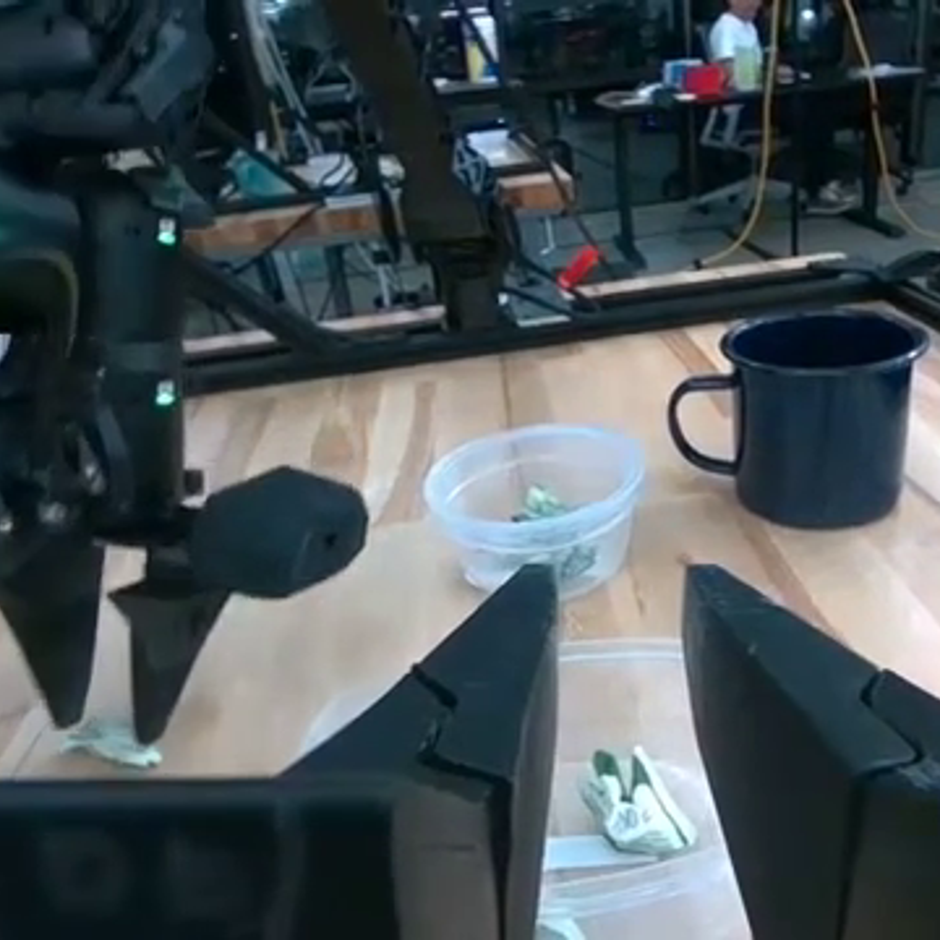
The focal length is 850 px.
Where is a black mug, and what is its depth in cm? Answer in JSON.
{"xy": [802, 406], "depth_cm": 40.7}
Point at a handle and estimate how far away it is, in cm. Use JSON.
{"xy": [708, 382], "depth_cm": 45.5}
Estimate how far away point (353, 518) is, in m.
0.315
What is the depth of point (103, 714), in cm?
36.8
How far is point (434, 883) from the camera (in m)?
0.042
